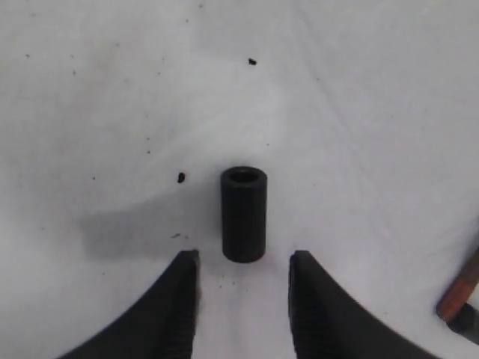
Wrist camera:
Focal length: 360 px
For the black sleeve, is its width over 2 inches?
no
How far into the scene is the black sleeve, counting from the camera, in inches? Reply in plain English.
Looking through the camera, the black sleeve is about 5.7 inches away.
